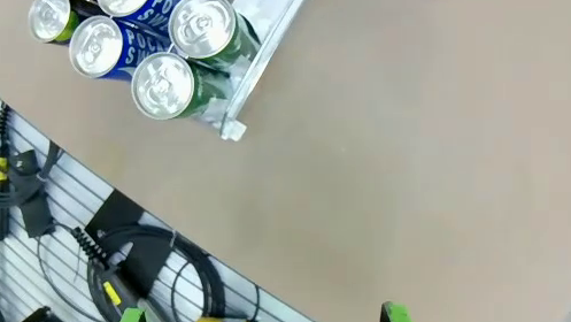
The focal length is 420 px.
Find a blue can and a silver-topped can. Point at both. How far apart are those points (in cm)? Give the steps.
Blue can: pixel (108, 47), depth ≈ 30.6 cm
Silver-topped can: pixel (172, 87), depth ≈ 30.6 cm
Difference across the image ≈ 6.7 cm
Depth difference = 30.6 − 30.6 = 0.0 cm
Straight-line distance = √(difference across the image² + depth difference²) = √(6.7² + 0.0²) = 6.7 cm
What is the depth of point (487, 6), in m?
0.388
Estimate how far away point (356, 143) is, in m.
0.433
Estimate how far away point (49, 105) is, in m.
0.475
